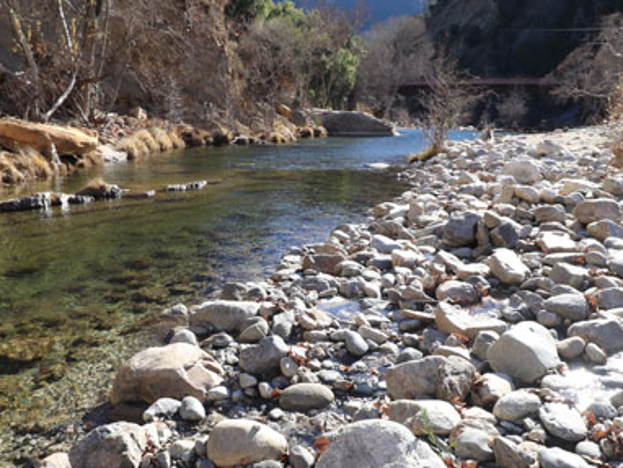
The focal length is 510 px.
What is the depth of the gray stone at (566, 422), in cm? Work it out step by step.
Edge pixels: (540, 422), (586, 422)
Actual size ≈ 19.6 cm
Apparent size = 586 − 540 = 46 px
Depth = focal length × actual size ÷ apparent size = 510 × 19.6 ÷ 46 = 217.3 cm
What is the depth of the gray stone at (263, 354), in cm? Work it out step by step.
Edge pixels: (238, 354), (287, 354)
Actual size ≈ 29.8 cm
Apparent size = 287 − 238 = 49 px
Depth = focal length × actual size ÷ apparent size = 510 × 29.8 ÷ 49 = 310.2 cm
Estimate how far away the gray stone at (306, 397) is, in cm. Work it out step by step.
Edge pixels: (278, 402), (334, 393)
Actual size ≈ 30.2 cm
Apparent size = √((334 − 278)² + (402 − 393)²) = 57 px
Depth = focal length × actual size ÷ apparent size = 510 × 30.2 ÷ 57 = 270.2 cm
